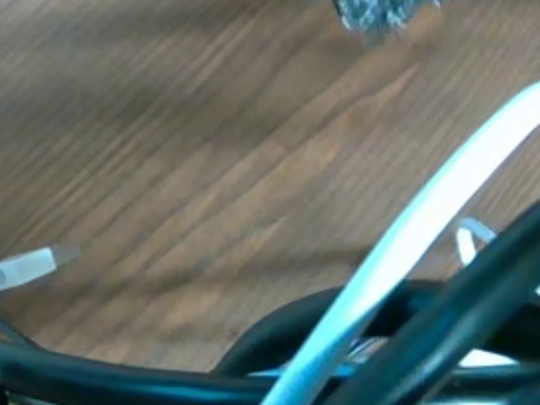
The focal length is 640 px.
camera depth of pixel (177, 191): 307 mm.
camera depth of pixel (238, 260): 298 mm.
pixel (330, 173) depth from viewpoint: 313 mm.
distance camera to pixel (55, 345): 282 mm.
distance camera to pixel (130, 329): 286 mm.
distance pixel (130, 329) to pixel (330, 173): 119 mm.
